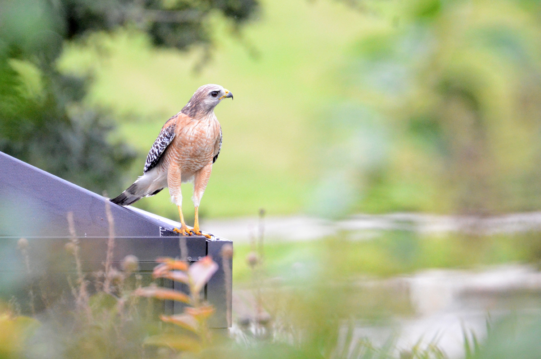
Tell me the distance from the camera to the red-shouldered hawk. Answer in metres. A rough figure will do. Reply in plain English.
About 1.67 metres from the camera.
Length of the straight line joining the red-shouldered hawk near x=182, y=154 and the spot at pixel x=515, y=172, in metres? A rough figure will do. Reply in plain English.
My estimate is 1.01 metres.
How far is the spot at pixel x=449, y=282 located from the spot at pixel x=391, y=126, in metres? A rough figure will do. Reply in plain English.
It's about 0.19 metres.
